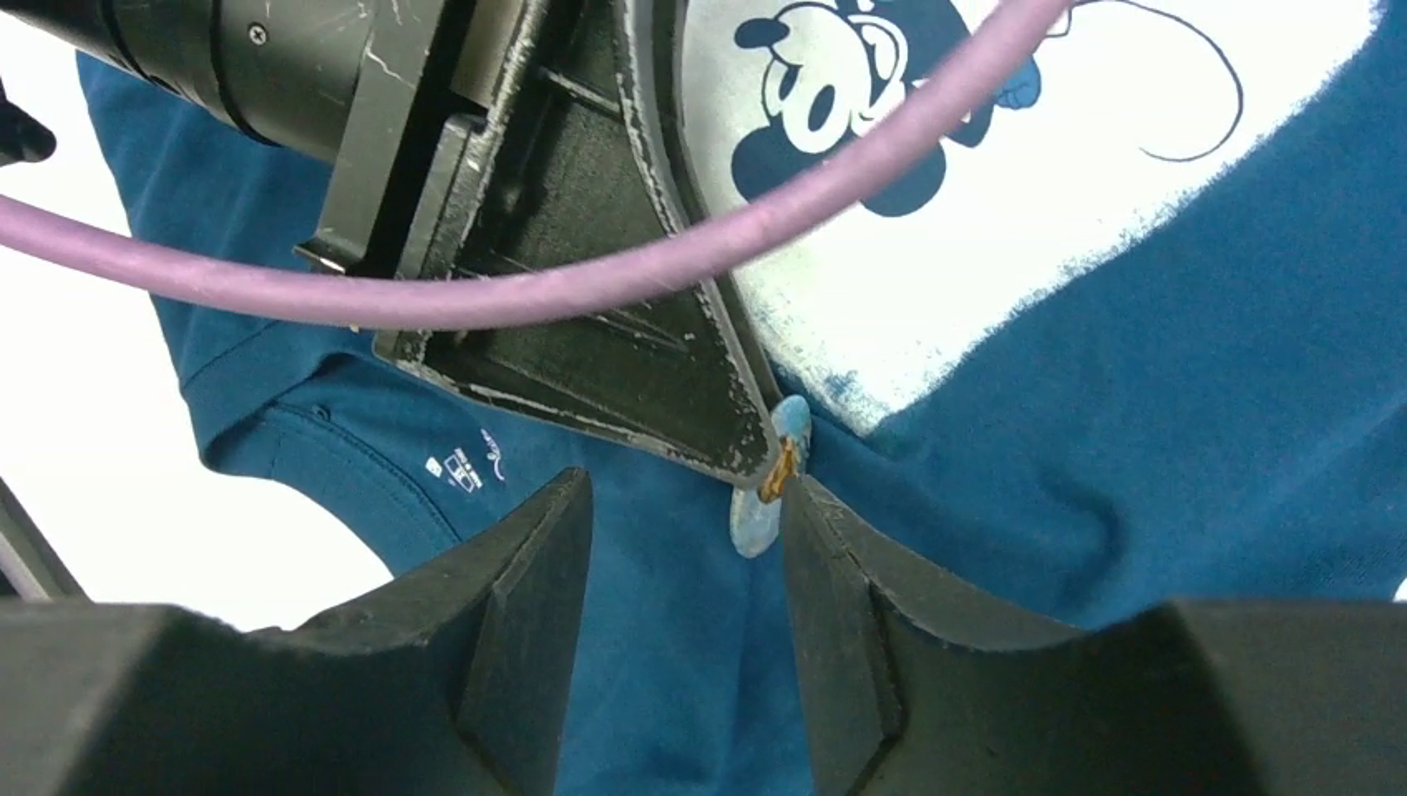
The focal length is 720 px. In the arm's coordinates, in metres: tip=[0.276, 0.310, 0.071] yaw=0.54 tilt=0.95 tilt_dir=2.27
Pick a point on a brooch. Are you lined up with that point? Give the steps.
Brooch: pixel (760, 495)
Where the gripper would land if lowered vertically: (729, 472)
Error right in the image: about 0.013 m
Error up in the image: about -0.003 m
Image right, in the arm's axes = (cos(yaw), sin(yaw)) = (cos(0.54), sin(0.54)) = (0.858, 0.514)
Image up, in the arm's axes = (-sin(yaw), cos(yaw)) = (-0.514, 0.858)
Move = error right * image right + error up * image up = 0.013 * (0.858, 0.514) + (-0.003) * (-0.514, 0.858) = (0.013, 0.004) m
Goal = tip + move = (0.276, 0.310) + (0.013, 0.004) = (0.289, 0.314) m
Length of the move = sqrt(0.013^2 + 0.004^2) = 0.014 m
Lined up (within 0.02 m)? 0.014 < 0.02, so yes
